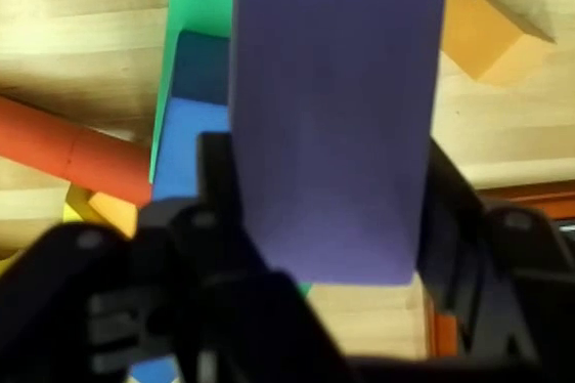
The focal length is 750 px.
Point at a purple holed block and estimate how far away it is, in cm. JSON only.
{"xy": [342, 71], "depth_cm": 13.7}
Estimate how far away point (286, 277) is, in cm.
10.2
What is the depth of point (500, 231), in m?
0.123
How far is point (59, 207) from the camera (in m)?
0.559
